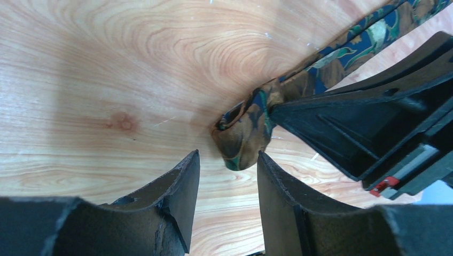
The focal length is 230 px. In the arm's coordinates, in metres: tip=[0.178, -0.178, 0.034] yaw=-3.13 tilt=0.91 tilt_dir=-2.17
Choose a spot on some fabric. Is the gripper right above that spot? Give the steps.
Fabric: pixel (241, 130)
Going straight down, the gripper lands at: (225, 155)
Gap right in the image ≈ 0.008 m
Gap up in the image ≈ 0.017 m
Image right, in the arm's axes = (cos(yaw), sin(yaw)) = (cos(-3.13), sin(-3.13)) = (-1.000, -0.012)
Image up, in the arm's axes = (-sin(yaw), cos(yaw)) = (0.012, -1.000)
Move = gap right · image right + gap up · image up = 0.008 · (-1.000, -0.012) + 0.017 · (0.012, -1.000) = (-0.008, -0.017) m
New position = tip + move = (0.178, -0.178) + (-0.008, -0.017) = (0.170, -0.195) m
Distance to move = √((-0.008)² + (-0.017)²) = 0.019 m
Lined up (within 0.02 m)? 0.019 < 0.02, so yes
